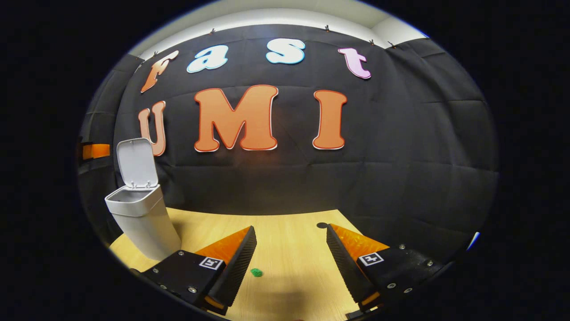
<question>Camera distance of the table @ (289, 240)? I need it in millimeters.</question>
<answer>468 millimeters</answer>
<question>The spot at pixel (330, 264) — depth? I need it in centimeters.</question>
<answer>32.4 centimeters</answer>
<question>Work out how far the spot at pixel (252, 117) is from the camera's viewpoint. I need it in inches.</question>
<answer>20.2 inches</answer>
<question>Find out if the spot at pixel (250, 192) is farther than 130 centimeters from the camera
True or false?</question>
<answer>False</answer>
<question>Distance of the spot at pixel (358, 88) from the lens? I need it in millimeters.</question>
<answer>536 millimeters</answer>
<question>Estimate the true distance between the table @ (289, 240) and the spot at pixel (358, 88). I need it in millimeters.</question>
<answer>827 millimeters</answer>
